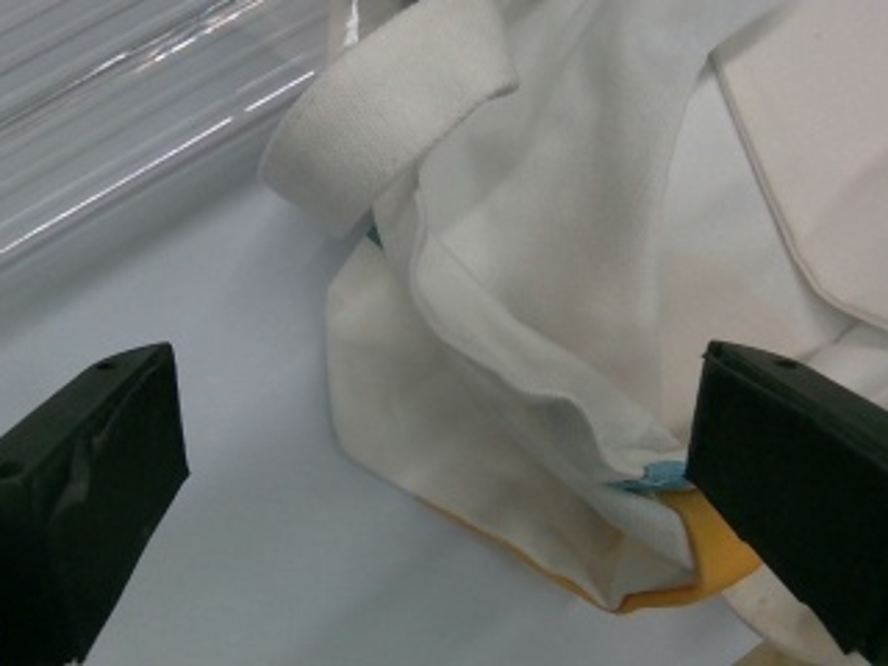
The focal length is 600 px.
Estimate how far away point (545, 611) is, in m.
0.22
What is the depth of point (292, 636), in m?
0.20
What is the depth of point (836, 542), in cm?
6.9
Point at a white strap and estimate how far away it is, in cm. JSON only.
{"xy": [403, 87], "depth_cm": 10.7}
